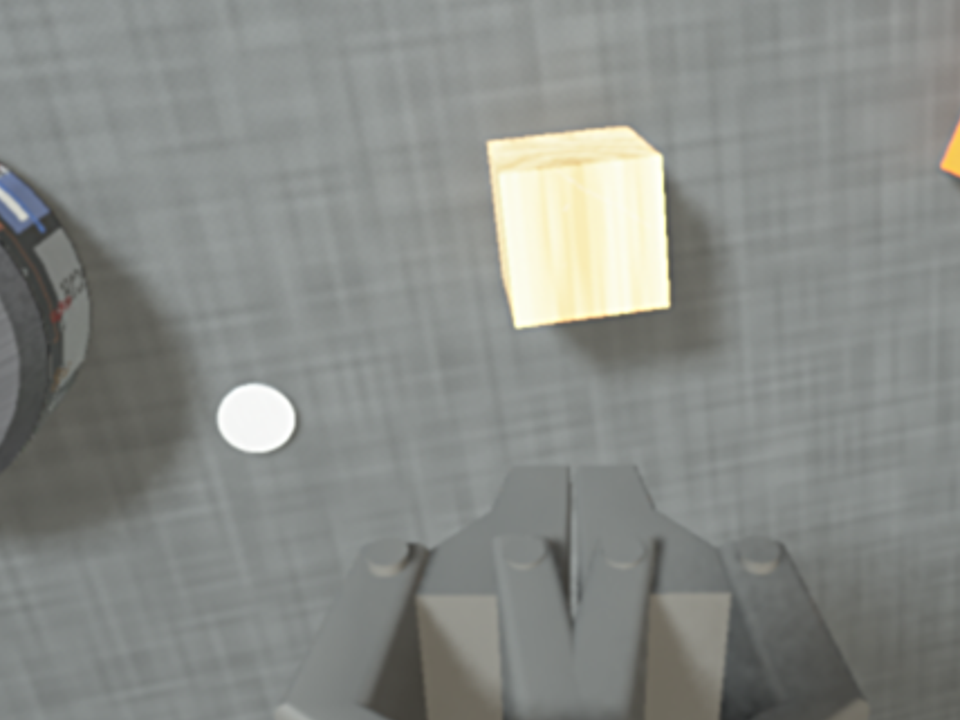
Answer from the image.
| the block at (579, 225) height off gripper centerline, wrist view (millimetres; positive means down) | -8 |
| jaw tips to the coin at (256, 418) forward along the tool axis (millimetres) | 100 |
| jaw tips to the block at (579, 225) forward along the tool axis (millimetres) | 87 |
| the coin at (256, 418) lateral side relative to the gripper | left |
